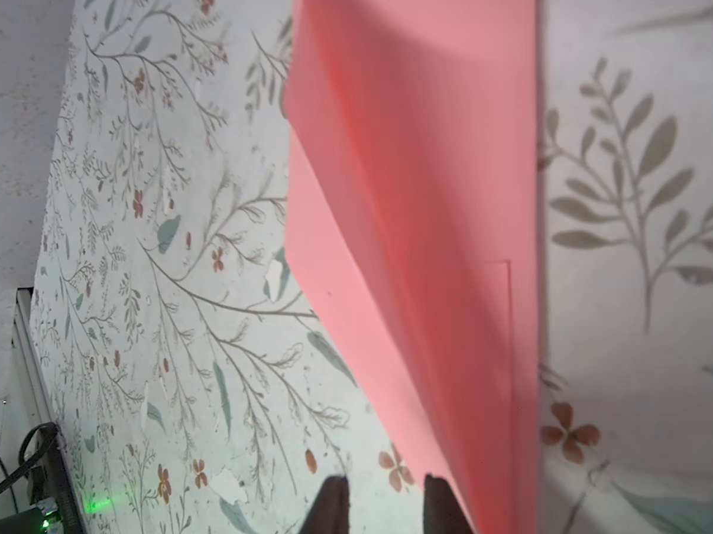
How far must I push the gripper forward so the fingertips line up with the paper at [411, 80]?
6.6 centimetres.
How far do I shift left or right to line up with the paper at [411, 80]?
0.9 centimetres to the right.
The paper at [411, 80]: how far above or below the gripper axis, as the wrist camera sees it?
8.3 centimetres up.
